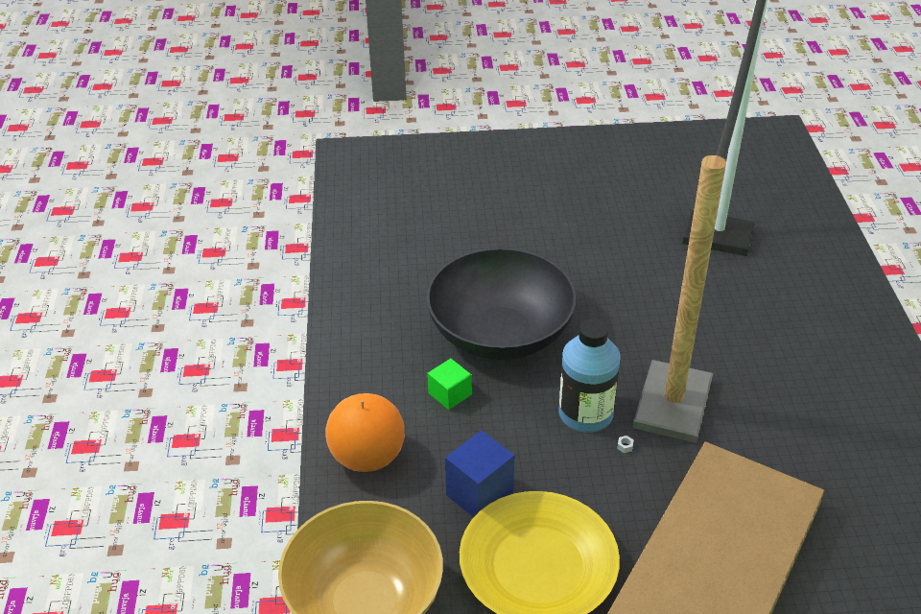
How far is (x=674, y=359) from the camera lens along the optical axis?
119.6 cm

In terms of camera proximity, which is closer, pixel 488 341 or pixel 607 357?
pixel 607 357

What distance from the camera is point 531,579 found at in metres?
1.083

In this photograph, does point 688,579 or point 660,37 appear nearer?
point 688,579

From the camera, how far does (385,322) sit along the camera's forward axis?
4.467 feet

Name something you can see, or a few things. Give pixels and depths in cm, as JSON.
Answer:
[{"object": "block", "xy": [449, 384], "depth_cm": 123.5}, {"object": "bottle", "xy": [589, 378], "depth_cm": 117.0}]

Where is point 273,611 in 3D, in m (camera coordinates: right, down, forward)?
(-0.302, 0.493, 1.802)

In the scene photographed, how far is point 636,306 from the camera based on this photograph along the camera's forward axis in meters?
1.378

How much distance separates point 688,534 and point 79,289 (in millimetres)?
1687

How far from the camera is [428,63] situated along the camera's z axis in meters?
3.072

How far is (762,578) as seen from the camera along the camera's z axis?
105.5cm

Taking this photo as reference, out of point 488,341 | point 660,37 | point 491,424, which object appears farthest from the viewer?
point 660,37

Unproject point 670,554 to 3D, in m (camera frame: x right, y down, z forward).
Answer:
(0.203, 0.239, 1.077)

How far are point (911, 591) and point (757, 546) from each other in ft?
0.499

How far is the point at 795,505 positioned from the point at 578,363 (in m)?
0.260

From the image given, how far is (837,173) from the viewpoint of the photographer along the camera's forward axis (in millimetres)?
2671

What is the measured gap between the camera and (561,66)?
305.2cm

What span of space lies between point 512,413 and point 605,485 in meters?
0.139
